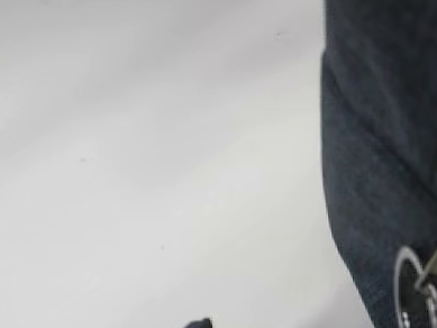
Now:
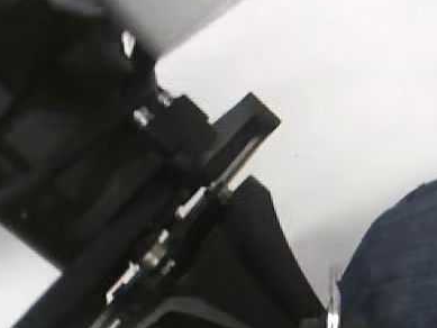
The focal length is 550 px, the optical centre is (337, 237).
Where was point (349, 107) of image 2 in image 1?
out of view
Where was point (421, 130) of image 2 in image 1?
out of view
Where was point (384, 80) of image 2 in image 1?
out of view
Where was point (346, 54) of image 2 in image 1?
out of view
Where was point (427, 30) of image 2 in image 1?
out of view
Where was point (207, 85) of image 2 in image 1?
out of view
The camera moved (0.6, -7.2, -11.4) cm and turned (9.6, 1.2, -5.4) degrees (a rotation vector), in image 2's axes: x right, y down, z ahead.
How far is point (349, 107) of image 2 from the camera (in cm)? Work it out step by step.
Same point in image 1: out of view, so can't triangulate
Estimated depth ≈ 49.0 cm
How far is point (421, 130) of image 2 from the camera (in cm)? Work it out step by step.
Same point in image 1: out of view, so can't triangulate
Estimated depth ≈ 46.9 cm
